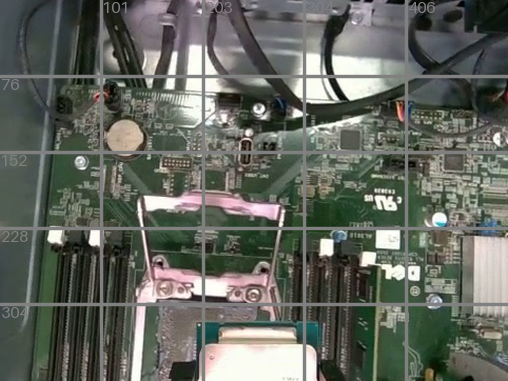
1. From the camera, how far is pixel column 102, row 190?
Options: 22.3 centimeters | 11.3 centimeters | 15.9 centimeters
22.3 centimeters
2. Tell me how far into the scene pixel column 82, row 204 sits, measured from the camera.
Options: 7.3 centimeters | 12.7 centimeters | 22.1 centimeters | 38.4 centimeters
22.1 centimeters
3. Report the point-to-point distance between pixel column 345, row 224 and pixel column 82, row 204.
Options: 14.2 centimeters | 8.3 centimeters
14.2 centimeters
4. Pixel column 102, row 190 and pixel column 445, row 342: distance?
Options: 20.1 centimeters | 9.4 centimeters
20.1 centimeters
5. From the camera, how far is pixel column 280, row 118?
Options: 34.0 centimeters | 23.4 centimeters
23.4 centimeters
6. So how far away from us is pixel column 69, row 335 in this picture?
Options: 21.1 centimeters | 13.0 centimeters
21.1 centimeters
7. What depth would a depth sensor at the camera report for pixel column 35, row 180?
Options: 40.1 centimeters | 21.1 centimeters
21.1 centimeters
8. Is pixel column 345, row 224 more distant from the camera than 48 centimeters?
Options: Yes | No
No
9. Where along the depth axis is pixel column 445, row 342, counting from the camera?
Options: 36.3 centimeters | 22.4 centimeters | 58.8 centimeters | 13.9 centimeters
22.4 centimeters
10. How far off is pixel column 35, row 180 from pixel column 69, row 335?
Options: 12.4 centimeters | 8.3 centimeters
8.3 centimeters
